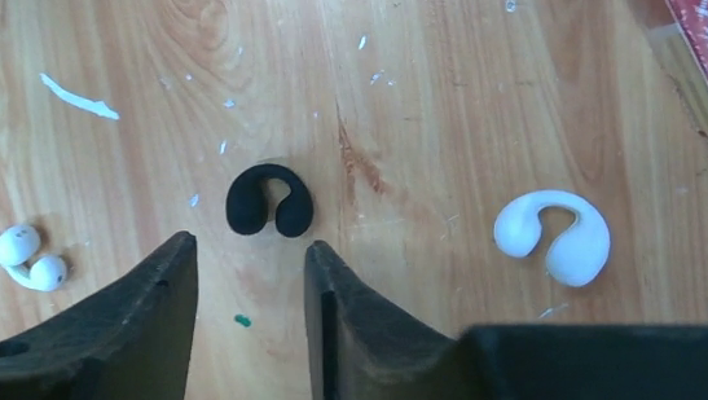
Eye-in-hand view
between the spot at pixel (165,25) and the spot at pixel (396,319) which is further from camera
The spot at pixel (165,25).
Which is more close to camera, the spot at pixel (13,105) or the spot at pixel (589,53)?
The spot at pixel (589,53).
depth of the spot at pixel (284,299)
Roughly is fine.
Roughly 182 millimetres.
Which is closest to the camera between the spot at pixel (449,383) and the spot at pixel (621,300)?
The spot at pixel (449,383).
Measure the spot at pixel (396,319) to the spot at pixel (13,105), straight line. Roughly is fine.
Roughly 168 millimetres.
